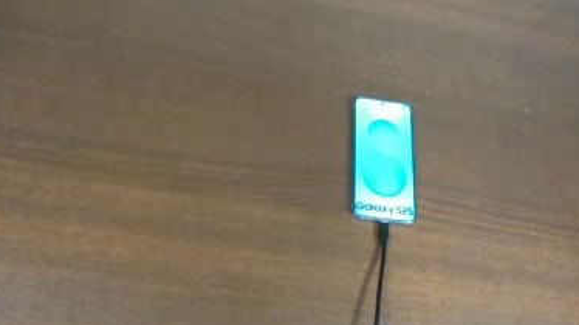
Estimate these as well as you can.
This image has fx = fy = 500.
Input: The surface at (36,149) and the surface at (472,220): how much farther off is the second one?
Output: approx. 7.5 centimetres
Input: Please report the distance between the lens and the surface at (284,118).
Output: approx. 56.3 centimetres
Input: What's the straight distance from the surface at (137,10) over to the surface at (307,106)?
Output: approx. 22.1 centimetres
Input: What's the z-distance of the surface at (307,106) from the camera?
Output: approx. 57.6 centimetres
Input: Find the distance between the surface at (372,136) and the camera.
Output: approx. 57.0 centimetres
Input: camera to the surface at (452,87) distance pls
Output: approx. 63.3 centimetres
Input: The surface at (137,10) is how far from the camera?
Output: approx. 57.9 centimetres
